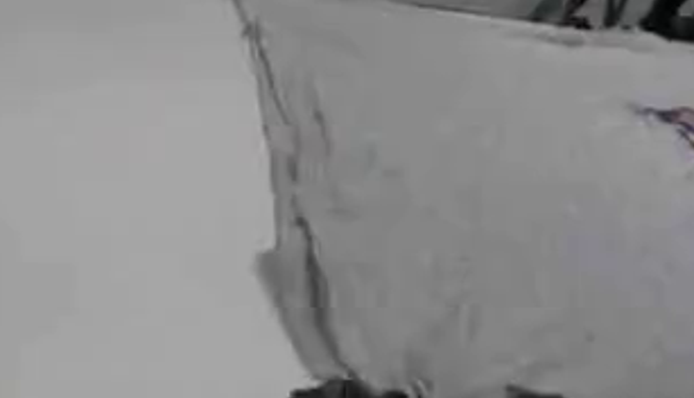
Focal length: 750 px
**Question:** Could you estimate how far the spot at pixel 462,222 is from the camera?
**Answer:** 34.0 cm

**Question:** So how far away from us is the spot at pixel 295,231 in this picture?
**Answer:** 31.2 cm

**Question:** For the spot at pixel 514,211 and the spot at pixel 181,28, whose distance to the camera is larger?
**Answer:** the spot at pixel 181,28

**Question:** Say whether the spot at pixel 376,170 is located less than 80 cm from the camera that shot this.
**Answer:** yes

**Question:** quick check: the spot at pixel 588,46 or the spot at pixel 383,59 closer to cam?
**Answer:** the spot at pixel 383,59

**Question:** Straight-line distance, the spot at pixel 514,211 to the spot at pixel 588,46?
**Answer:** 34.8 cm

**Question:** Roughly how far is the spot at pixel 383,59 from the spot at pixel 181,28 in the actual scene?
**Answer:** 13.7 cm

